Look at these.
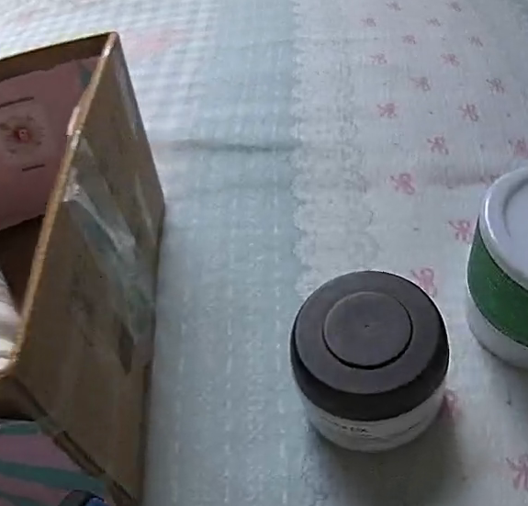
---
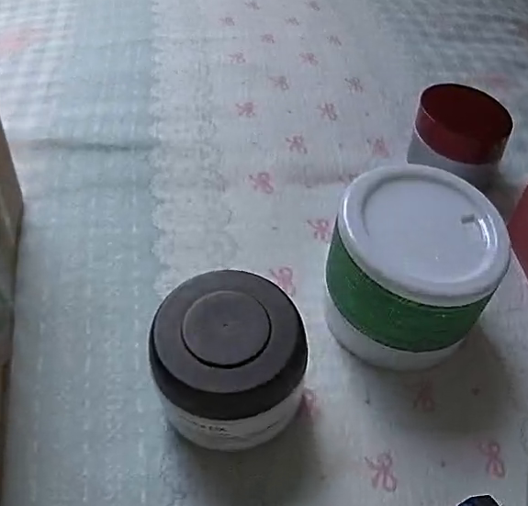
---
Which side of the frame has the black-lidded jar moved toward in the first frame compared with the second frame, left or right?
Right.
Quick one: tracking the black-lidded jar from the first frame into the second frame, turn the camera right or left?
Left.
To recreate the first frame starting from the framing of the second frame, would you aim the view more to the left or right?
Left.
